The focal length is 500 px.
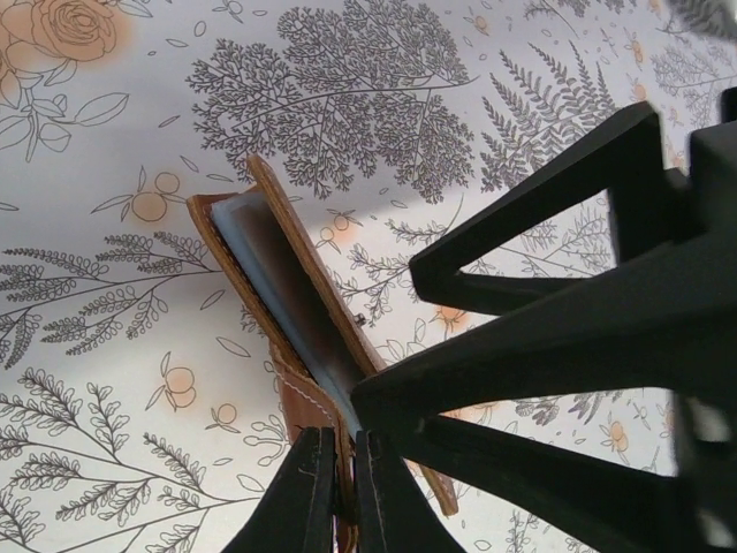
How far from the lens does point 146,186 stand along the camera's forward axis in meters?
0.17

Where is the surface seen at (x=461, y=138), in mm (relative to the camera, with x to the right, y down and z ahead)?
(47, -70, 257)

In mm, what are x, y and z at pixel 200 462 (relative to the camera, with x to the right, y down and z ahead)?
(-57, 63, 164)

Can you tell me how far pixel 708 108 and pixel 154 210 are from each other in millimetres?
447

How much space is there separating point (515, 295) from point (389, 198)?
89 millimetres

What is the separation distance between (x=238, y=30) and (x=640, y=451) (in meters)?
0.31

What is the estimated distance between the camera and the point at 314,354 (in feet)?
0.39

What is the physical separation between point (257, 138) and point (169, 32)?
5.0 cm

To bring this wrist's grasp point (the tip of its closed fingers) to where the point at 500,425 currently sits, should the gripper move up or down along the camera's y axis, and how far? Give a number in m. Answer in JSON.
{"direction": "down", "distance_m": 0.037}

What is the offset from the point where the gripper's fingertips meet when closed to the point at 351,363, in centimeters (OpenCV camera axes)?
(0.0, -1.2, 3.2)

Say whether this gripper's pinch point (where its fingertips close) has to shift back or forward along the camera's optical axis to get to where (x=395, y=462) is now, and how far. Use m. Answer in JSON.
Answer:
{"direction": "back", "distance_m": 0.019}

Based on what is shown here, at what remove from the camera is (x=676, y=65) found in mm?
402

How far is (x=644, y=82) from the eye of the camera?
37.0cm

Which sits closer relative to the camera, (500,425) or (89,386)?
(89,386)

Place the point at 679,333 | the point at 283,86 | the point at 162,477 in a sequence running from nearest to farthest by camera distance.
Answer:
the point at 679,333 < the point at 162,477 < the point at 283,86

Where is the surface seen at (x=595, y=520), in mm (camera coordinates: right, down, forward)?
(42, 45, 95)

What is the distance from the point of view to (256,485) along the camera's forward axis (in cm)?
17.3

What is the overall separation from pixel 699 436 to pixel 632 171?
76mm

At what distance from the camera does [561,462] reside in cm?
10.3

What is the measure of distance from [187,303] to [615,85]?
1.061 ft

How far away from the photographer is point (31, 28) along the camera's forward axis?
15.6 cm

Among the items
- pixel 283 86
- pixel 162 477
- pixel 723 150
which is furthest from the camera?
pixel 283 86

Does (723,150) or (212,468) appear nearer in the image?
(723,150)

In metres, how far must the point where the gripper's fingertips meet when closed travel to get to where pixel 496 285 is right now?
0.08

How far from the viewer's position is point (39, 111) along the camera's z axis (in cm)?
15.3

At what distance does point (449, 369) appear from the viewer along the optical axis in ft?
0.31

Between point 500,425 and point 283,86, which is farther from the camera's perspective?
point 500,425
